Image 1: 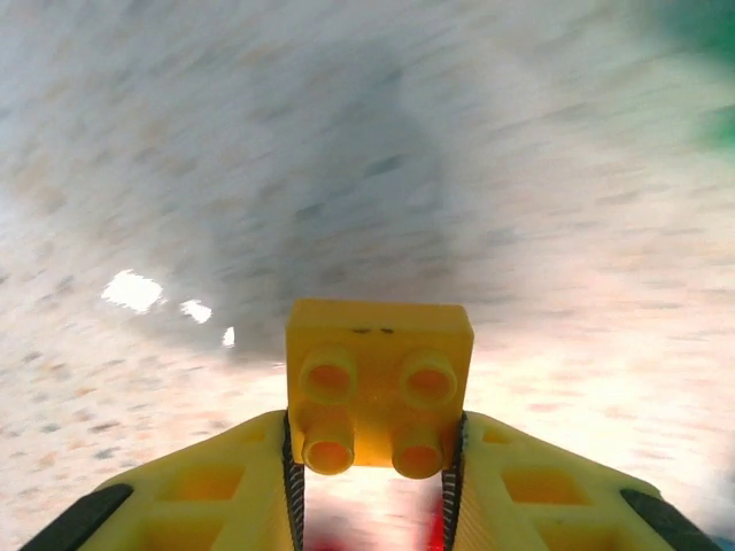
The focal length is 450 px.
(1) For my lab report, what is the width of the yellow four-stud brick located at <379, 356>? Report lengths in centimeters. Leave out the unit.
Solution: 3.1
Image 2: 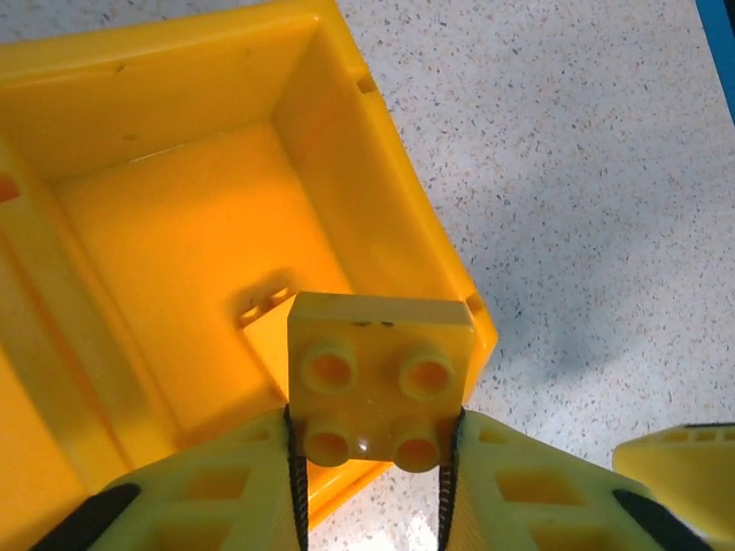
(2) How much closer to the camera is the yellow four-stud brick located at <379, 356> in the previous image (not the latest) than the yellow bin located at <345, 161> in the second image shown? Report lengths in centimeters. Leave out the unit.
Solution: 9.8
